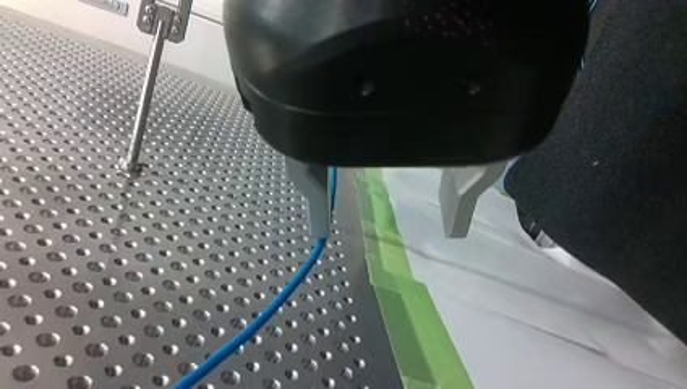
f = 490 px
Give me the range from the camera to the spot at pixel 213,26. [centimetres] 113.1 centimetres from the camera.
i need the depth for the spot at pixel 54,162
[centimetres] That's 34.7 centimetres.
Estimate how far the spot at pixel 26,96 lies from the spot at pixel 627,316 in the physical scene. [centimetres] ~64.1 centimetres
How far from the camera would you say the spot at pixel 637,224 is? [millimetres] It's 631 millimetres away.
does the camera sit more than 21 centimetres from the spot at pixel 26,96 yes
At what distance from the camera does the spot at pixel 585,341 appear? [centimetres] About 43.4 centimetres from the camera.
